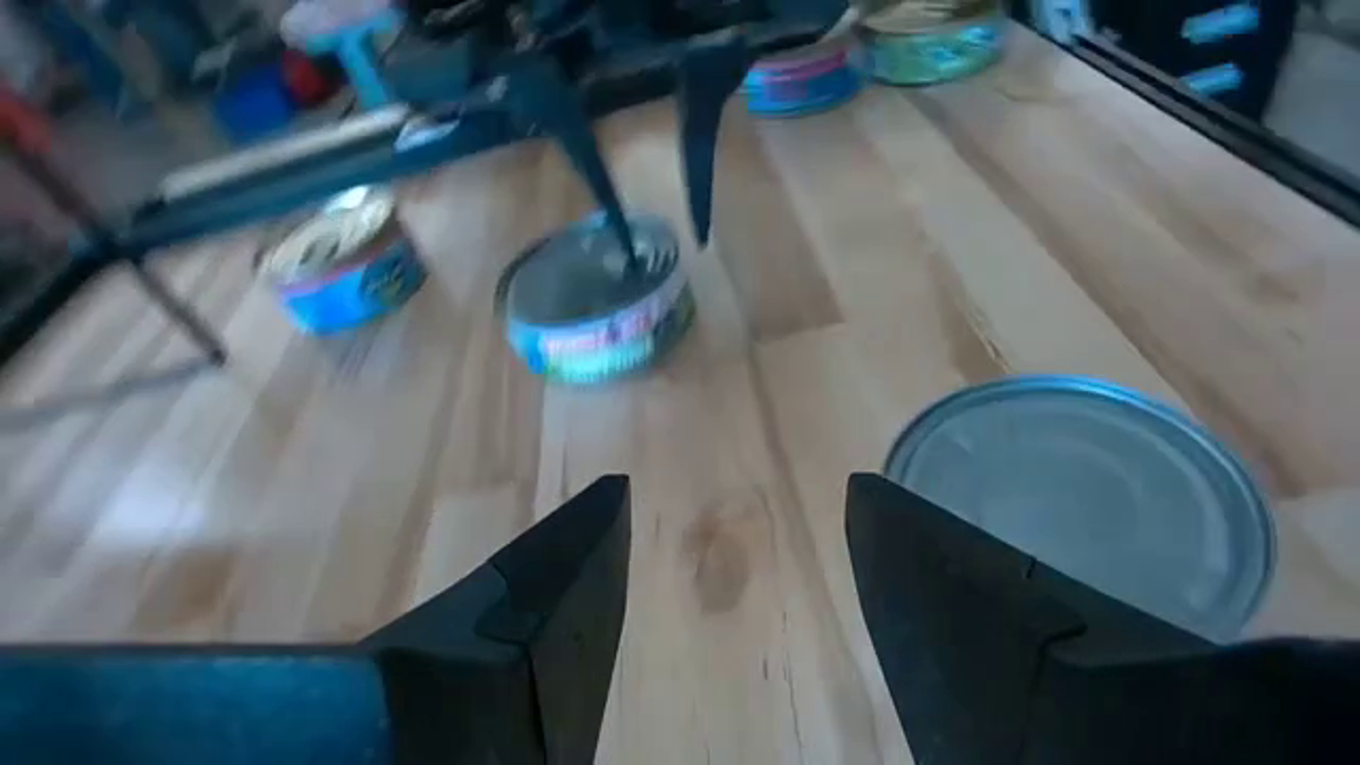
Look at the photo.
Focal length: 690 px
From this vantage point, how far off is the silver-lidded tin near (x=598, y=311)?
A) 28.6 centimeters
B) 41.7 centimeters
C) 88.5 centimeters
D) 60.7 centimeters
A) 28.6 centimeters
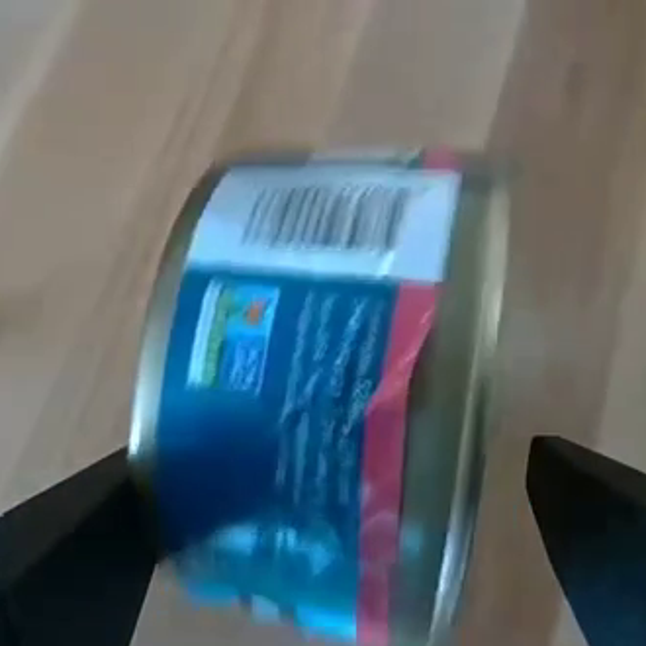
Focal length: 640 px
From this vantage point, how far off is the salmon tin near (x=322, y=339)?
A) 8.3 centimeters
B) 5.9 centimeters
A) 8.3 centimeters
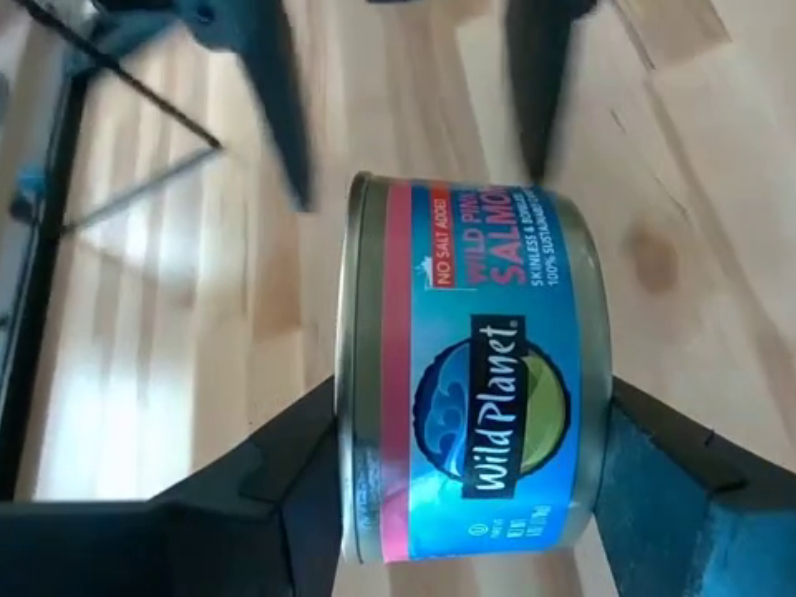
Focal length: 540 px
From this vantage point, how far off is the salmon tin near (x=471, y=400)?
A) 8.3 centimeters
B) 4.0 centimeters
A) 8.3 centimeters
